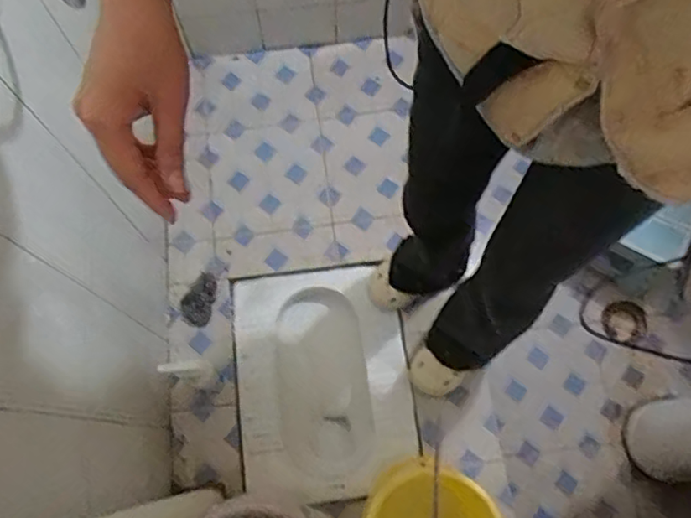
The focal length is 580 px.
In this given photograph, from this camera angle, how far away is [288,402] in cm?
130.8

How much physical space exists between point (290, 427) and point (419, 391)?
0.297 metres

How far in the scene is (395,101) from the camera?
1429 millimetres

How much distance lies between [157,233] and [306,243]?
1.152 feet

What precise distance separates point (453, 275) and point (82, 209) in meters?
0.778

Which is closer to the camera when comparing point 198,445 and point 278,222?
point 198,445

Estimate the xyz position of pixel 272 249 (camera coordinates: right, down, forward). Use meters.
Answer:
(-0.172, -0.023, 1.371)

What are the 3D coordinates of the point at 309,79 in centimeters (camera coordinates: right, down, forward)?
(-9.4, -46.1, 149.1)

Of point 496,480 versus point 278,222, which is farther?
point 278,222

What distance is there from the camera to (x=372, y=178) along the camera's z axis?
141.0cm

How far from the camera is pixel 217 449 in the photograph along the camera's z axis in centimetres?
123.0

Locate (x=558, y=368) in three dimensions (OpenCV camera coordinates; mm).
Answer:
(510, 263, 1416)

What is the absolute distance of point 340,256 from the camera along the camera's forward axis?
53.83 inches

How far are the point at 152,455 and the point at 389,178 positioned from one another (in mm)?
815

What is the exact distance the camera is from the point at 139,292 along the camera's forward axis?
1.353 metres

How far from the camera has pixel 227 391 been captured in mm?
1274

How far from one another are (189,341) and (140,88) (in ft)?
3.237

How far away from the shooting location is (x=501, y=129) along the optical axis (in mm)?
530

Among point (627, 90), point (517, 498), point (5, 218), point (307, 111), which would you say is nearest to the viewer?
point (627, 90)

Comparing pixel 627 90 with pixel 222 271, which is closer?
pixel 627 90

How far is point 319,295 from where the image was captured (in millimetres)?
1333

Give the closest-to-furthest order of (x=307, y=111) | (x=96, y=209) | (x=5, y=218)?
(x=5, y=218) → (x=96, y=209) → (x=307, y=111)

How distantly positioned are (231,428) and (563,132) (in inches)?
38.52
